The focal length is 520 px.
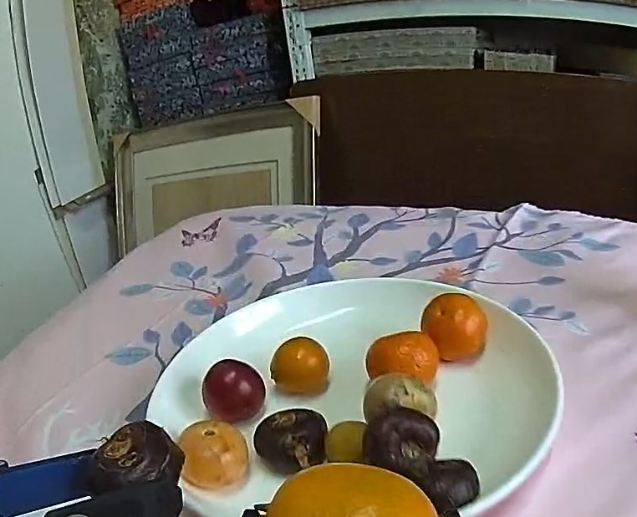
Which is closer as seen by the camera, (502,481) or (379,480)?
(379,480)

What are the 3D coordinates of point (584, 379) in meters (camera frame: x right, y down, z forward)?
(0.186, 0.077, 0.318)

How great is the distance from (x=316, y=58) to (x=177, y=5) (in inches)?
19.56

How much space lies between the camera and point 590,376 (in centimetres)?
32.0

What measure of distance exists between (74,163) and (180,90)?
14.73 inches

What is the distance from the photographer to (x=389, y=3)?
3.604 feet

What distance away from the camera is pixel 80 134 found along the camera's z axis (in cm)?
142.0

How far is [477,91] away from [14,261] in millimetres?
1235

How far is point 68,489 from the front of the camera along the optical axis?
0.17 meters

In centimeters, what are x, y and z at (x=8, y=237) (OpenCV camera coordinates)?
(-83.9, -10.9, 123.5)

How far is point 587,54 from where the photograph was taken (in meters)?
1.05

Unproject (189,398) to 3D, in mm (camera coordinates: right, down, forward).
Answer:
(-89, 92, 333)

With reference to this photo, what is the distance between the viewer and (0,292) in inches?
47.55

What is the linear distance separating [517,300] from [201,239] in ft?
1.36

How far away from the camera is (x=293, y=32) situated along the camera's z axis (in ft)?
4.02

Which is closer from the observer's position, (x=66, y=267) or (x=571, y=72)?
(x=571, y=72)

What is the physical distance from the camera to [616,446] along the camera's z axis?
10.11 inches

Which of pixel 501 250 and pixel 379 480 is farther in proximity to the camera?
pixel 501 250

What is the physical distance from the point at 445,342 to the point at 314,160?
37.13 inches

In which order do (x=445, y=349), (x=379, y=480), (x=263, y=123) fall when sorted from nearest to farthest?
1. (x=379, y=480)
2. (x=445, y=349)
3. (x=263, y=123)

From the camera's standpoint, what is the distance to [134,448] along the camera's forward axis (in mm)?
171

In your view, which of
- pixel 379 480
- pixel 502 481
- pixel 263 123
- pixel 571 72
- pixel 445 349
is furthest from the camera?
pixel 263 123

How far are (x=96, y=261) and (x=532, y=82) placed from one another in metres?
1.30
